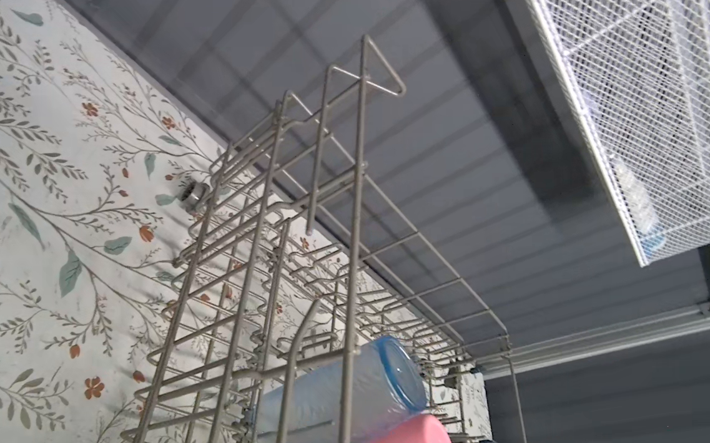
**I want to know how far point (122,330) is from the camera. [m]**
around 0.333 m

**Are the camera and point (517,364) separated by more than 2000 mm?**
no

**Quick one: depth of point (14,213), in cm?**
around 30.0 cm

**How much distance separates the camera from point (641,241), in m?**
around 0.547 m

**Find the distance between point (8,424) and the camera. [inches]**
around 9.4 in

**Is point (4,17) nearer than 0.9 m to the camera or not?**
yes

